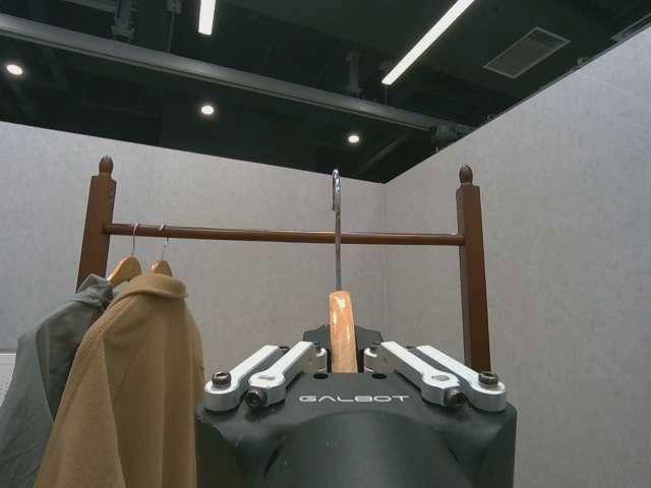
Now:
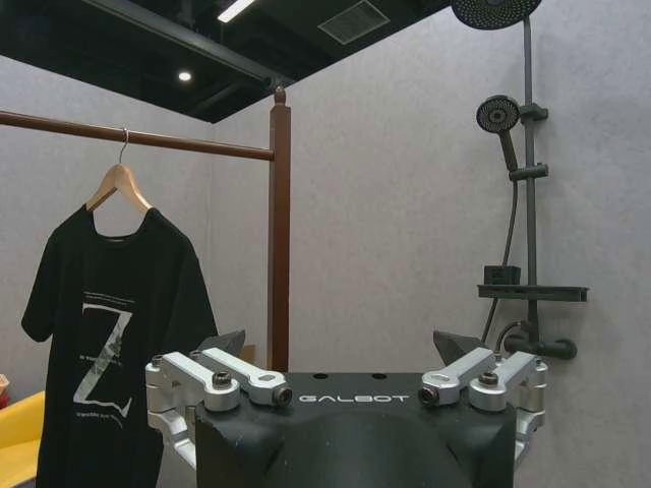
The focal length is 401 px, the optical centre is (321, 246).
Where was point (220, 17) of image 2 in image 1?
[384, 81]
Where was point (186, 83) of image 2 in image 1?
[355, 145]
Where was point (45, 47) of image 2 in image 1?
[245, 136]
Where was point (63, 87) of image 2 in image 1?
[259, 173]
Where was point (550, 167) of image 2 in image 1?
out of view
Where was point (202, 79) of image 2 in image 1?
[370, 138]
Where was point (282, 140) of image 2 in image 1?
[472, 222]
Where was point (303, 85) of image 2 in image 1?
[476, 137]
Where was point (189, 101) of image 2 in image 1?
[358, 160]
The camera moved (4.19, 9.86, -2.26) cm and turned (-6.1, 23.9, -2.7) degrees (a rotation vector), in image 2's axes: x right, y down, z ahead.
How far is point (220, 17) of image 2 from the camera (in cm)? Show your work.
Same point in image 1: (384, 81)
Lens distortion: small
With the camera's turn undone = (384, 81) rotated by (6.1, -23.9, 2.7) degrees = (222, 24)
Disparity in y = 24 - 17 = 7 px, too small to triangulate
Depth by eye ~ 390.6 cm
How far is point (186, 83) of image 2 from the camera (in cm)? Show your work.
Same point in image 1: (355, 145)
Lens distortion: small
With the camera's turn undone = (355, 145) rotated by (6.1, -23.9, 2.7) degrees = (187, 89)
Disparity in y = 89 - 83 = 6 px, too small to triangulate
Depth by eye ~ 596.7 cm
